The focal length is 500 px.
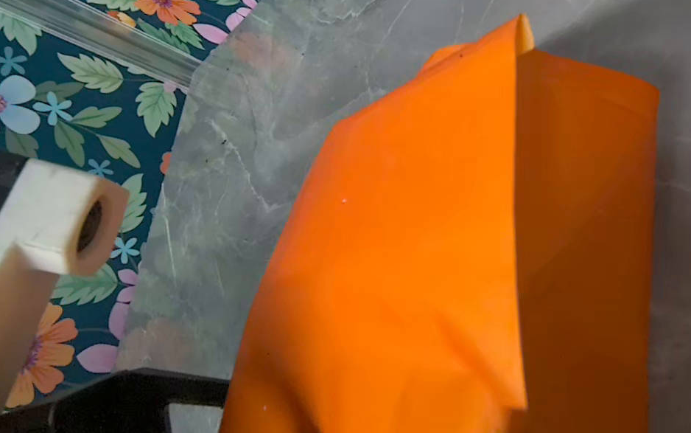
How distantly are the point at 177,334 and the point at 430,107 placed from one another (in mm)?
429

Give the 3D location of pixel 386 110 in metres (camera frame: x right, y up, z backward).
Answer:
(0.014, 0.032, -0.157)

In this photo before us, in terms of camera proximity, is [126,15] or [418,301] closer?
[418,301]

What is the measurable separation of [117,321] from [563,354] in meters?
0.715

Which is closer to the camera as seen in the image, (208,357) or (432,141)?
(432,141)

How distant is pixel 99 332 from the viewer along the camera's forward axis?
0.730m

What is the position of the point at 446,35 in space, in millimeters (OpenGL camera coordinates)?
(60, 100, -281)

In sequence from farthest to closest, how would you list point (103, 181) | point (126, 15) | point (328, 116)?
point (126, 15) > point (328, 116) > point (103, 181)

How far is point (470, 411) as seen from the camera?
102 mm

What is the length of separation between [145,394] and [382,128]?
14.9 centimetres

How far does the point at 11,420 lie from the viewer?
19.8 cm

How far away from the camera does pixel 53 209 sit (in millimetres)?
187

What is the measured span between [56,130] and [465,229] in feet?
2.478

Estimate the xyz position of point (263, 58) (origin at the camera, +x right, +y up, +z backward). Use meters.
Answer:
(-0.077, 0.154, -0.545)

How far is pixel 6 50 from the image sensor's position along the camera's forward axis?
29.36 inches

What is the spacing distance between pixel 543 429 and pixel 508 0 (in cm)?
20.9

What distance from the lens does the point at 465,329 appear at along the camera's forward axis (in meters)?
0.105

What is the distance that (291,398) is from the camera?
17.0 centimetres

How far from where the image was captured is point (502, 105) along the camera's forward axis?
4.35 inches

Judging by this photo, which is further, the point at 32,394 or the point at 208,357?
the point at 32,394

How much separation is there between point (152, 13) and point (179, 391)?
2.065ft

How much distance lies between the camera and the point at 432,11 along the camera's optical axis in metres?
0.301

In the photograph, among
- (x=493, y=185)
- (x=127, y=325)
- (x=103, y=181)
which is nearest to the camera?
(x=493, y=185)
